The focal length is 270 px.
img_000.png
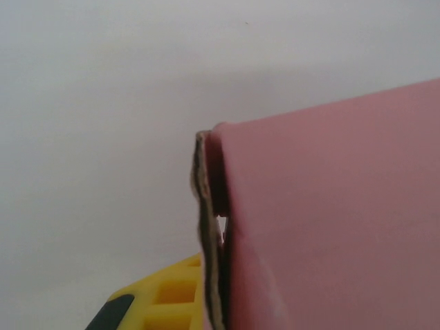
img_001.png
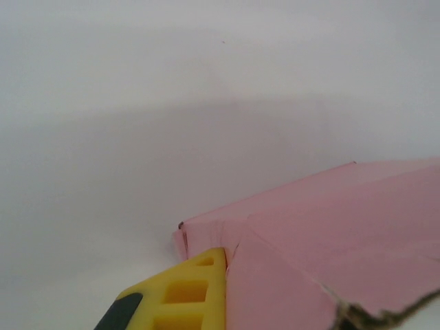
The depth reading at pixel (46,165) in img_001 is 190 mm.
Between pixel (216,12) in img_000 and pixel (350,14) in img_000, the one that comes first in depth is pixel (216,12) in img_000.
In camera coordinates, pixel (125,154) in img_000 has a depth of 216 mm.
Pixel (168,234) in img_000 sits 199 mm from the camera.
